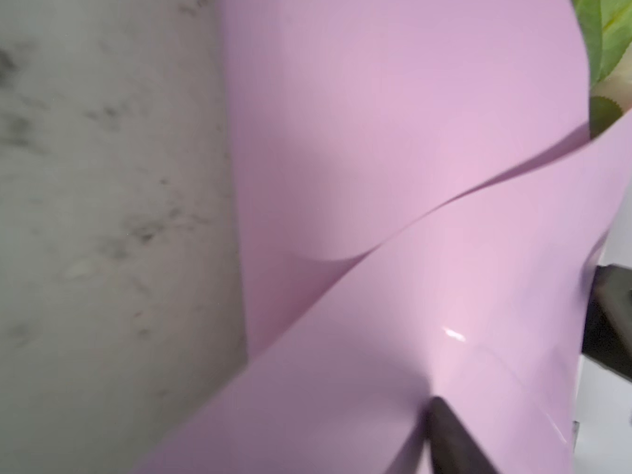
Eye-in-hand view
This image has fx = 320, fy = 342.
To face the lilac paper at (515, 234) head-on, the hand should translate 52 millimetres to the right and 44 millimetres up.
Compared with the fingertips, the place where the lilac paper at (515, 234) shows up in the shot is higher.
